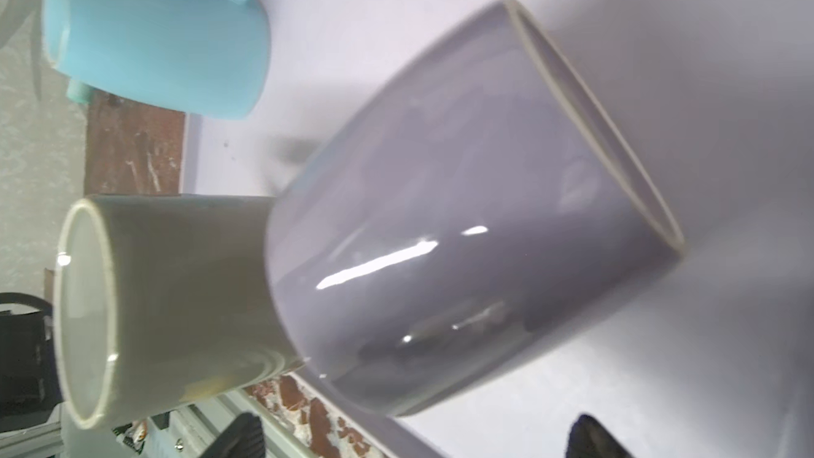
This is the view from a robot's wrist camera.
The white mug located at (168, 332) sits toward which compass direction, east or west, if this photo was taken with the camera level and looking south?
A. east
B. west
A
Which side, left or right, should the arm veer to deliberately nudge the light-blue mug located at (151, 35)?
A. left
B. right
A
If you moved straight from the lens to each object at the same pace, which trip, to the light-blue mug located at (151, 35) or the white mug located at (168, 332), would be quicker?
A. the light-blue mug
B. the white mug
B
If the robot must leave behind whichever item appears nearer the bottom of the photo, which of the white mug located at (168, 332) or the light-blue mug located at (151, 35) does it take?
A. the light-blue mug
B. the white mug
A
Hand placement for shoving the light-blue mug located at (151, 35) away from the gripper: left or right side of it, from the camera's view?
A. left
B. right
B
